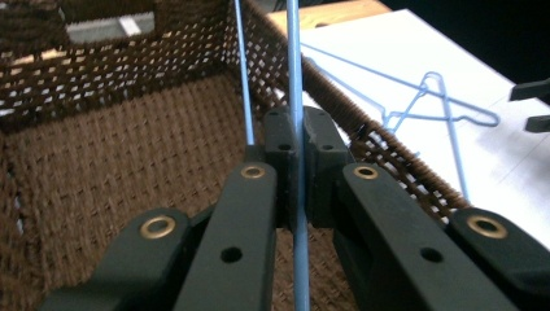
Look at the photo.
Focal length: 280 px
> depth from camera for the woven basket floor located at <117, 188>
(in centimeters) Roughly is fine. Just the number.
26
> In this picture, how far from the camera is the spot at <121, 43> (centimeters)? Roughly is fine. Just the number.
29
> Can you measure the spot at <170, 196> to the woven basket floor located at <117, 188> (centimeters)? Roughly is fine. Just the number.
5
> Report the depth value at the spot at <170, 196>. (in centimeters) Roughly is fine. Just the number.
27
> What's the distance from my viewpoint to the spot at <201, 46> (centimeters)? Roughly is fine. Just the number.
35
